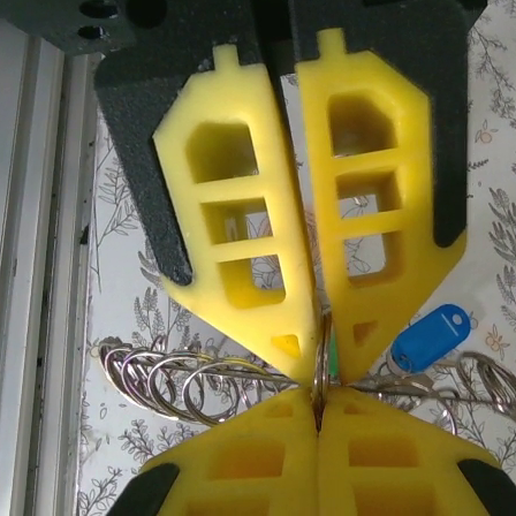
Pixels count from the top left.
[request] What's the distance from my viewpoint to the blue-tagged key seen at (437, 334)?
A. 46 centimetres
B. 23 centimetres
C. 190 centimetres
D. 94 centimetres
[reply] B. 23 centimetres
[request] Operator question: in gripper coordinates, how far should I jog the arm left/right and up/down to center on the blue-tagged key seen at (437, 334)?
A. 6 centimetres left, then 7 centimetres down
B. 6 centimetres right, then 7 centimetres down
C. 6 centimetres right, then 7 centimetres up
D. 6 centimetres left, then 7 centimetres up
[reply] B. 6 centimetres right, then 7 centimetres down
